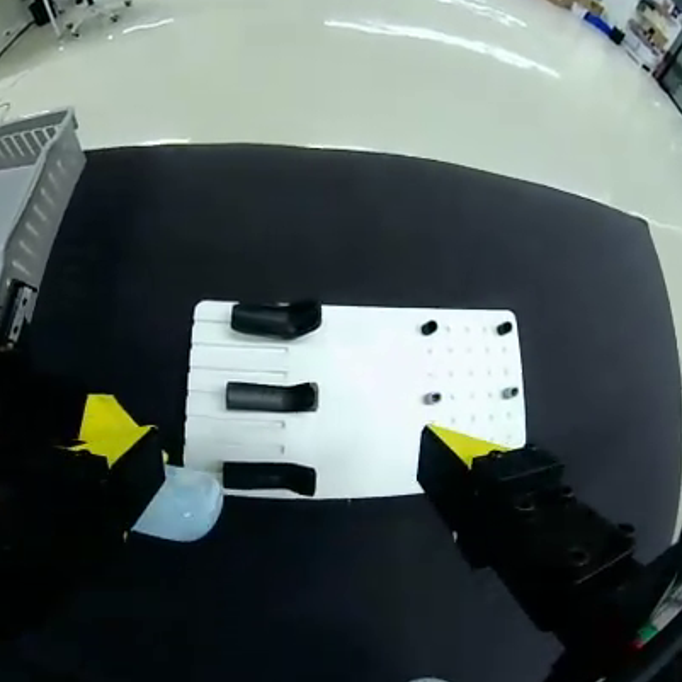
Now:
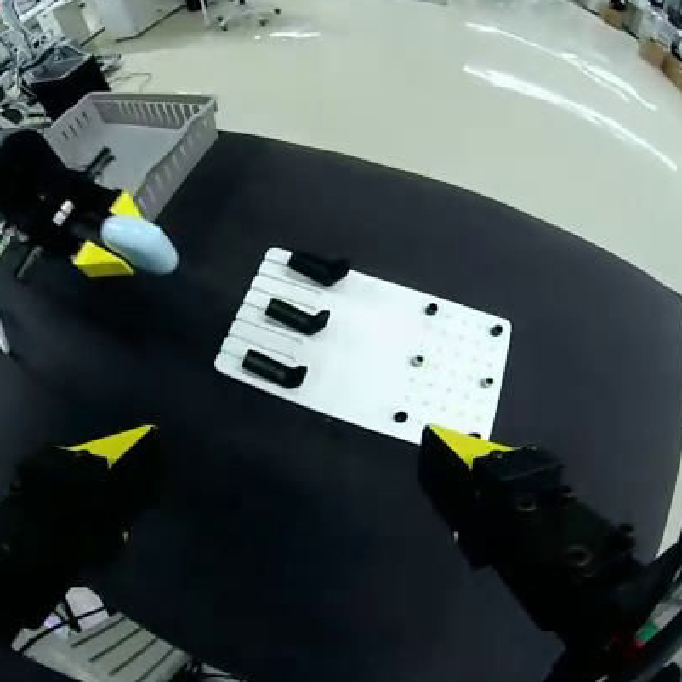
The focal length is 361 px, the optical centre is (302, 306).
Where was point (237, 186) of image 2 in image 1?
[127, 222]
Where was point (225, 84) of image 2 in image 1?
[86, 95]
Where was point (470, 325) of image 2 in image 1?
[474, 331]
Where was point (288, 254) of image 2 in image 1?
[227, 306]
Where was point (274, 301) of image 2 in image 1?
[233, 386]
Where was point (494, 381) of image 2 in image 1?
[517, 390]
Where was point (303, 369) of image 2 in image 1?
[309, 470]
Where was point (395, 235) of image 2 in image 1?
[354, 240]
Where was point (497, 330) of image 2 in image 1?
[504, 328]
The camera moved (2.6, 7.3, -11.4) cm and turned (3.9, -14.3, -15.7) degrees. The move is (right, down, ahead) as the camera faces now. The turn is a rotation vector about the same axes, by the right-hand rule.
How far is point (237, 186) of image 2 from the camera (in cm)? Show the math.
In image 1: (127, 222)
Lens distortion: too large to triangulate
Depth ≈ 47.5 cm
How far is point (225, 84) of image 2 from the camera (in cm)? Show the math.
In image 1: (86, 95)
Lens distortion: too large to triangulate
Depth ≈ 190.3 cm
